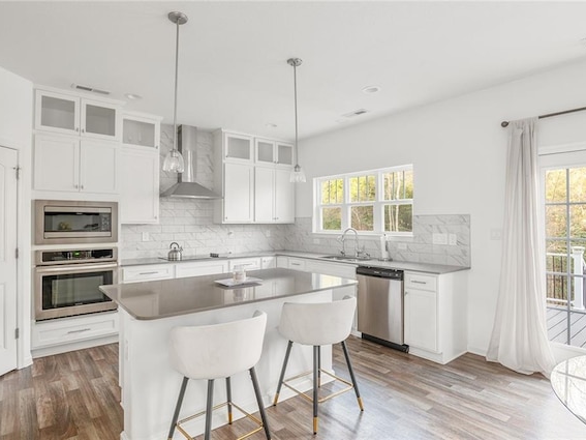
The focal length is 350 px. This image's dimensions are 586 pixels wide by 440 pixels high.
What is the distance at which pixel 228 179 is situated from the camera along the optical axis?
5.15m

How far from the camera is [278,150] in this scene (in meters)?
5.78

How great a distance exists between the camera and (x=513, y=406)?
2.56m

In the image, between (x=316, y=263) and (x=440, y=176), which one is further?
(x=316, y=263)

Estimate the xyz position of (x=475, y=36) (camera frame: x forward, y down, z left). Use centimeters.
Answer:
(253, -132, -132)

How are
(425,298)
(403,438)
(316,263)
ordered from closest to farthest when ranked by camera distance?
1. (403,438)
2. (425,298)
3. (316,263)

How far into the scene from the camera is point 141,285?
2.59 metres

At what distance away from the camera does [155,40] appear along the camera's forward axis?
2.59m

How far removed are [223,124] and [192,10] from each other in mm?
2667

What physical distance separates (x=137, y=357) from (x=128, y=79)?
2573 mm

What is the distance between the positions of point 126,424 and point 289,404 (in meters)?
1.10

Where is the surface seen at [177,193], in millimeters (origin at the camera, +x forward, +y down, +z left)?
(4377, -336, 1447)

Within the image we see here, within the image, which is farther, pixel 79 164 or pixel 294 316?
pixel 79 164

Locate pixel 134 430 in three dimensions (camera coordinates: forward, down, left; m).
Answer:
(2.00, 1.20, 0.90)

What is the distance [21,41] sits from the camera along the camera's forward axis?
2.62 meters

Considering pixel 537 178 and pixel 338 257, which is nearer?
pixel 537 178

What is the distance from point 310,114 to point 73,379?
3.69 metres

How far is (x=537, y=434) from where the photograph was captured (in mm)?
2211

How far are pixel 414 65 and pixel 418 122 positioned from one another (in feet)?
4.05

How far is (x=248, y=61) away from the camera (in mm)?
2934

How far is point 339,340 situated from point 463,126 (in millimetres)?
2737

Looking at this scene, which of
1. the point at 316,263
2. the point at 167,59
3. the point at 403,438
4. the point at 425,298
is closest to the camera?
the point at 403,438

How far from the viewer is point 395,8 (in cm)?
220
